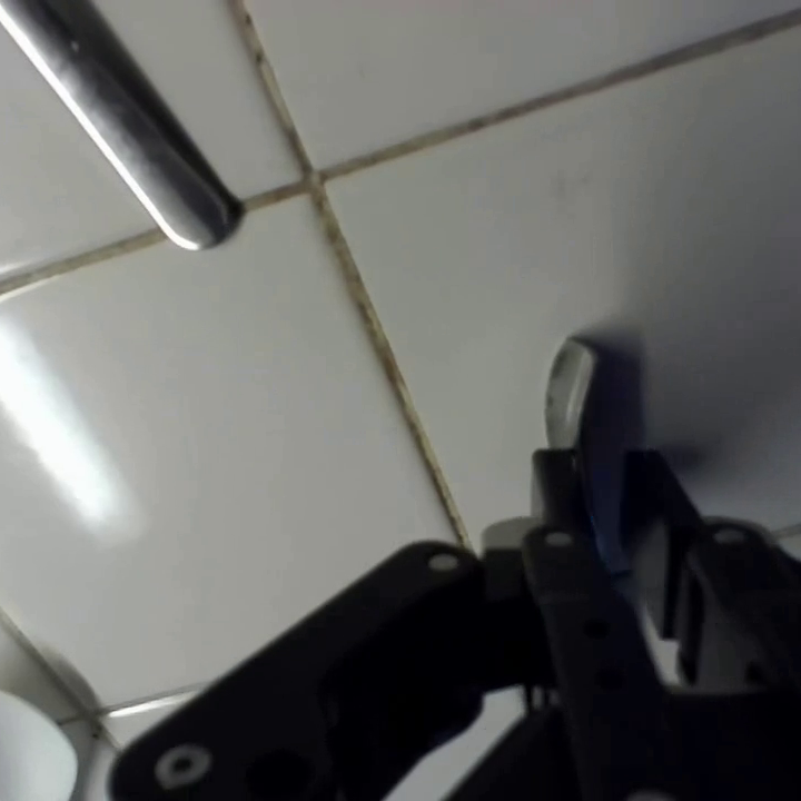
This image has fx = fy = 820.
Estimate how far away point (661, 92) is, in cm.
13.9
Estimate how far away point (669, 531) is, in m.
0.137
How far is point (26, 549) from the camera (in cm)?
18.5
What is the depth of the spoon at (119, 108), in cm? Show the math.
Physical size ≈ 1.4 cm
Edges: (88, 133), (152, 83)
Apparent size = sqrt((152 - 88)^2 + (133 - 83)^2) = 81 px
Distance from the camera = focal length * physical size / apparent size = 820 * 1.4 / 81 = 14.2 cm
